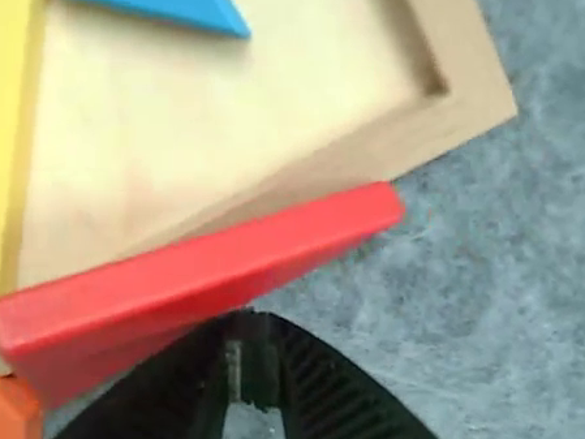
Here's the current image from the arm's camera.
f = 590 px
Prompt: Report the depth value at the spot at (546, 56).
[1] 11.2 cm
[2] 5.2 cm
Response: [1]

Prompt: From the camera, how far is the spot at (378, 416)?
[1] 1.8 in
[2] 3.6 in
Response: [2]

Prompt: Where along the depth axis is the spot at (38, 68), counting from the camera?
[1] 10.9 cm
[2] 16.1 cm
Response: [1]

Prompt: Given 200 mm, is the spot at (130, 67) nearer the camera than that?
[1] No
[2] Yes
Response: [2]

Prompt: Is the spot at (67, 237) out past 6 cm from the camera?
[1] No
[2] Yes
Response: [2]

